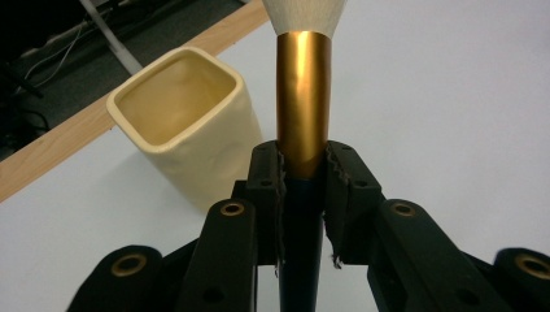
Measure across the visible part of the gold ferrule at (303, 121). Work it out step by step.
Actual size ≈ 4.3 cm
Endpoints: (303, 31), (303, 177)
Apparent size = 177 - 31 = 146 px
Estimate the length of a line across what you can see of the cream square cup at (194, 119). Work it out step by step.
Actual size ≈ 8.0 cm
Endpoints: (152, 163), (239, 75)
Apparent size = √((239 - 152)² + (163 - 75)²) = 124 px
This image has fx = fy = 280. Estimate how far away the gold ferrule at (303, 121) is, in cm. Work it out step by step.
Distance = focal length × actual size / apparent size = 280 × 4.3 / 146 = 8.2 cm
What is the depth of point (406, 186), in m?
0.25
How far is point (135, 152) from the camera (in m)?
0.32
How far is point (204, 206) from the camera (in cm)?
24.1
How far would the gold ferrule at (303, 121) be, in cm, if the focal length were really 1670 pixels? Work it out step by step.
Distance = focal length × actual size / apparent size = 1670 × 4.3 / 146 = 49.2 cm
